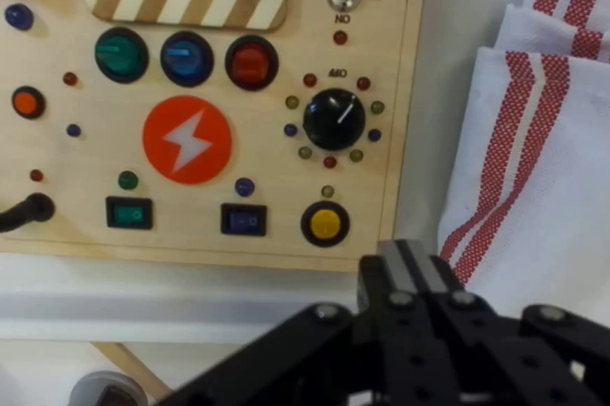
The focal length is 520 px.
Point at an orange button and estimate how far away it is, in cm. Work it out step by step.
Pixel: (185, 128)
Opposite edges: (187, 95), (187, 184)
Size in pixels = 184 - 95 = 89 px
Physical size ≈ 3.9 cm
Distance = focal length * physical size / size in pixels = 520 * 3.9 / 89 = 22.8 cm
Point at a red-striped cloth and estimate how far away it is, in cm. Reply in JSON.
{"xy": [588, 156], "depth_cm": 20.2}
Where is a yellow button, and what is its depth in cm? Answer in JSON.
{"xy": [326, 219], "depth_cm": 23.8}
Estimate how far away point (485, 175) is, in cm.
23.2
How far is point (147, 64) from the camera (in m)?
0.220
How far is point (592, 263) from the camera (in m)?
0.204
